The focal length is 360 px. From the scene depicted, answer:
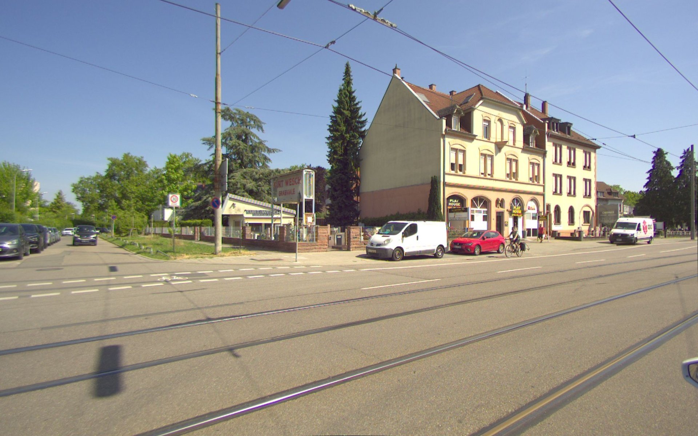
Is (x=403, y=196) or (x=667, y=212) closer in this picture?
(x=403, y=196)

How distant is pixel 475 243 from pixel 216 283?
16.5 meters

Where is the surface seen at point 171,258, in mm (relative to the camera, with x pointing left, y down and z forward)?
(7685, 1539, 15244)

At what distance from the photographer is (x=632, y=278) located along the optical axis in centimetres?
1006

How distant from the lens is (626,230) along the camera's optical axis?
33958mm

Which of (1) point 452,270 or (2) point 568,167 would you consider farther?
(2) point 568,167

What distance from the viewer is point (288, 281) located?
31.2 ft

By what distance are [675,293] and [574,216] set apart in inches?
1604

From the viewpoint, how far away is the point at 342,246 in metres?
22.2

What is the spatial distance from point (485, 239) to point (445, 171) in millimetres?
10236

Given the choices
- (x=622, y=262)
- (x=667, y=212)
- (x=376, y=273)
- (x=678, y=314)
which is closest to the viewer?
(x=678, y=314)

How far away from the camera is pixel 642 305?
6679 millimetres

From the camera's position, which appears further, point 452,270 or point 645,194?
point 645,194

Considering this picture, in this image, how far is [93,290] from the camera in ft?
26.5

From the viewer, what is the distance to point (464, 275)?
1066 cm

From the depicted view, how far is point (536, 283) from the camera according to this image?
910 centimetres

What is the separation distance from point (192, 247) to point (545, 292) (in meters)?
17.8

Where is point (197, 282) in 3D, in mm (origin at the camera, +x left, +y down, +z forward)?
(3920, 1515, 9108)

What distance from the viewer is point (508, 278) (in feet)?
33.6

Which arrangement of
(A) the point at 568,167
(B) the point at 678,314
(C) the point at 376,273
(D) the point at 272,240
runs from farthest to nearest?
(A) the point at 568,167 → (D) the point at 272,240 → (C) the point at 376,273 → (B) the point at 678,314

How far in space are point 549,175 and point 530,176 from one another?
392 cm

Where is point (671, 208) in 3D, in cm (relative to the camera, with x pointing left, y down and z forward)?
(-5977, -219, 6683)

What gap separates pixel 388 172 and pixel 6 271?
29717mm
